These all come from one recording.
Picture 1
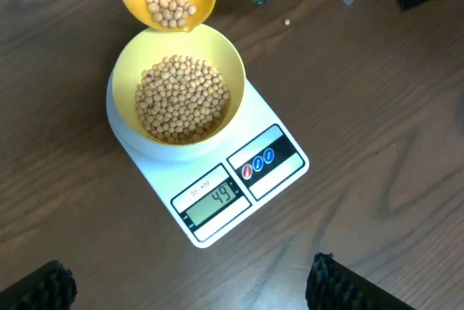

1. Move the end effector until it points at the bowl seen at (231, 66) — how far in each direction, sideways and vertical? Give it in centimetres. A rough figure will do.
right by 4 centimeters; up by 3 centimeters
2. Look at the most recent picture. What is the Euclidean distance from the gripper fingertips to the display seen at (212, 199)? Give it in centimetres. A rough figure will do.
22 centimeters
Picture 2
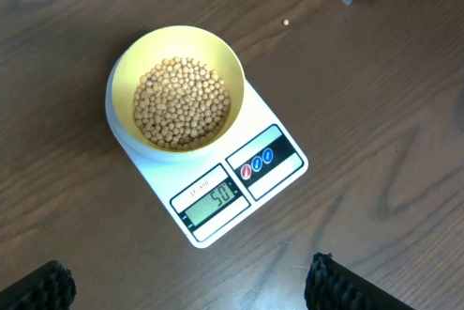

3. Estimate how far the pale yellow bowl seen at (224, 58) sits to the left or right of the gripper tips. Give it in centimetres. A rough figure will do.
right by 3 centimeters
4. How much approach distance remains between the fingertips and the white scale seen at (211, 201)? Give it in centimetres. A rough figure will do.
20 centimeters
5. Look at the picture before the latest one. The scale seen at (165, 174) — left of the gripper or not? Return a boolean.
true
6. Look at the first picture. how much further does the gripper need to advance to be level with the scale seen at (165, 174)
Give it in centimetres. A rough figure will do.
21 centimeters
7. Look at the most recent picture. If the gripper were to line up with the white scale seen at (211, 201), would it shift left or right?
right
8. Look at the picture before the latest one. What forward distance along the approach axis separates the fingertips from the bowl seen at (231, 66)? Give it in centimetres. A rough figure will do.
23 centimeters
